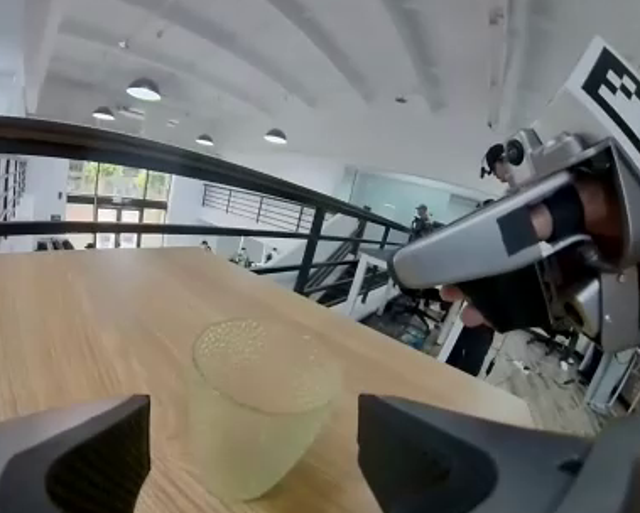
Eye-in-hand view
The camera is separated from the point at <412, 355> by 38.5 centimetres.
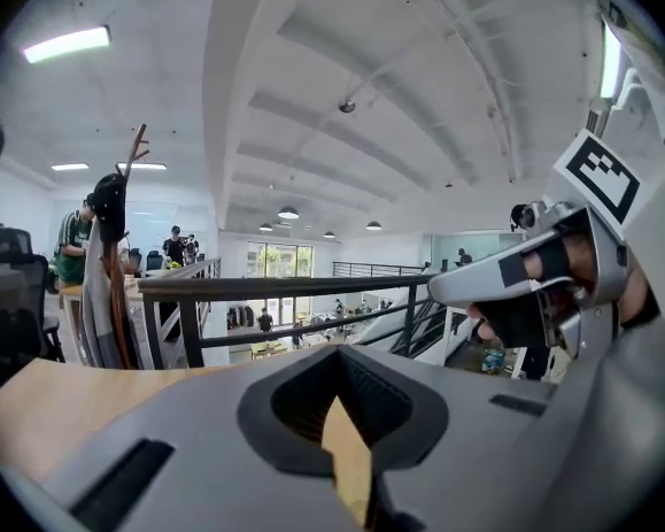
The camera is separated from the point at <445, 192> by 467.1 centimetres.
